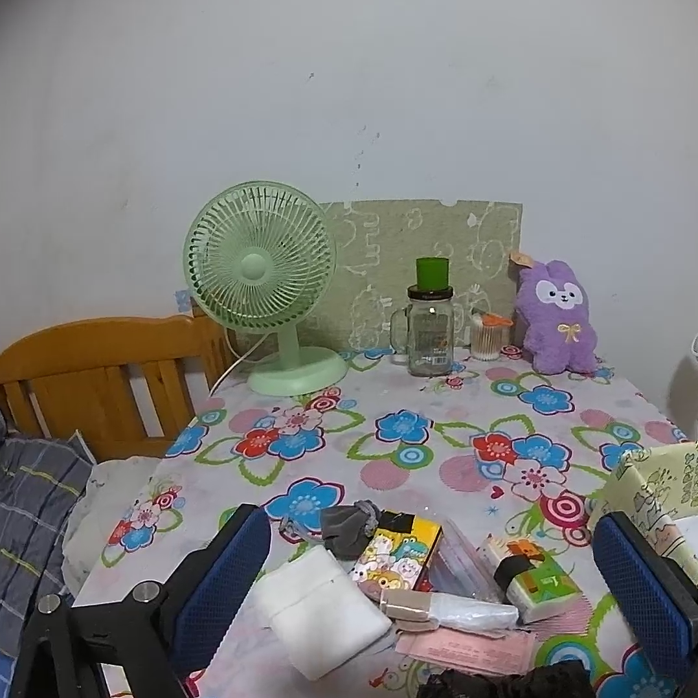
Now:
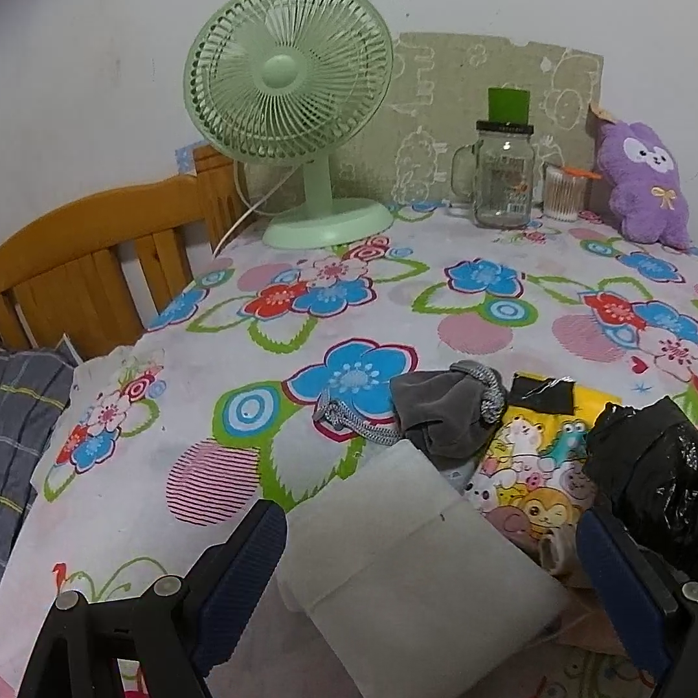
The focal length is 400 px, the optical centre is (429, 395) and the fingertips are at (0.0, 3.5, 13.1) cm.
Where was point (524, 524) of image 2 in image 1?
[378, 589]
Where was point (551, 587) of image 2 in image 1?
[382, 618]
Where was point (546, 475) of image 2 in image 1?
[391, 564]
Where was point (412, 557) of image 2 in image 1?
[316, 598]
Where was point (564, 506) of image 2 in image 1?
[398, 580]
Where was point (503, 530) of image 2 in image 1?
[365, 590]
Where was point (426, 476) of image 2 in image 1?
[327, 562]
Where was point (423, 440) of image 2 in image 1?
[332, 545]
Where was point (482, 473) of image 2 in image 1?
[359, 563]
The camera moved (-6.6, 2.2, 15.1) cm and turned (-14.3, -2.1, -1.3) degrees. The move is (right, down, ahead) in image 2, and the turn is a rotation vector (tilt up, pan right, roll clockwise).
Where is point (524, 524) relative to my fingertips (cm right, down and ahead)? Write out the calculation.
Same point in image 1: (378, 589)
Lens distortion: too large to triangulate
Depth by eye ~ 14.4 cm
Right of the camera ~ 3.6 cm
Down from the camera ~ 4.9 cm
From the fingertips = (right, down, depth) - fingertips = (3.6, 4.9, 14.4) - (0.0, 3.5, 13.1) = (3.6, 1.4, 1.3) cm
Between the fingers? maybe
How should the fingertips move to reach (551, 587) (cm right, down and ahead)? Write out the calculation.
Same point in image 1: (382, 618)
Lens distortion: too large to triangulate
Depth by eye ~ 11.5 cm
Right of the camera ~ 4.0 cm
Down from the camera ~ 6.3 cm
From the fingertips = (right, down, depth) - fingertips = (4.0, 6.3, 11.5) - (0.0, 3.5, 13.1) = (4.0, 2.8, -1.6) cm
Between the fingers? no
